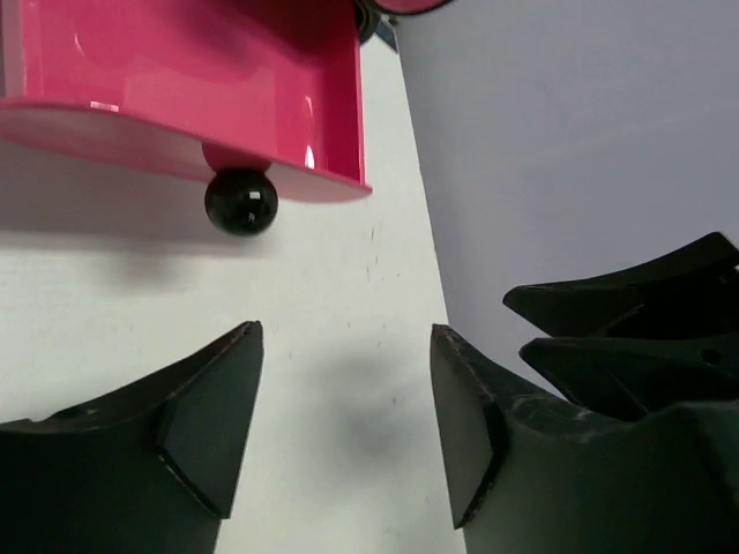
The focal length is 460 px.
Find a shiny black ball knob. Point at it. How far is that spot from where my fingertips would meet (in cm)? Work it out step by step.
Where the fingertips would meet: pixel (344, 332), depth: about 14.9 cm
Shiny black ball knob: pixel (239, 196), depth: about 18.2 cm
Forward = object depth - fingertip depth = 18.2 - 14.9 = 3.3 cm
Right of the fingertips: about -4.3 cm
Down from the fingertips: about -5.1 cm
Distance = sqrt(forward^2 + right^2 + down^2) = sqrt(3.3^2 + (-4.3)^2 + (-5.1)^2) = 7.4 cm
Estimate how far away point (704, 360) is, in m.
0.206
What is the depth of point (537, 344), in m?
0.215
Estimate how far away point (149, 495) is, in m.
0.072
